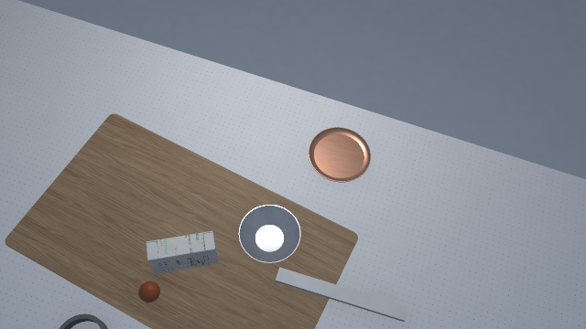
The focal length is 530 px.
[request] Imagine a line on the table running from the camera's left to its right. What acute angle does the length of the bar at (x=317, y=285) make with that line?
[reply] 17 degrees
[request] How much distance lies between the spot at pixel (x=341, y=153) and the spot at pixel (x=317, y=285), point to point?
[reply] 309 mm
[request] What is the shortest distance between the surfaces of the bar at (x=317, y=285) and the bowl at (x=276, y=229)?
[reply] 15 mm
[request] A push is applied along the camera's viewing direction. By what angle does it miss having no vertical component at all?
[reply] 62 degrees
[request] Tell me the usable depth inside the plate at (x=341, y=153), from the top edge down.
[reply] 9 mm
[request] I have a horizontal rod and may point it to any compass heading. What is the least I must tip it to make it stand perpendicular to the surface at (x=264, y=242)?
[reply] 90 degrees
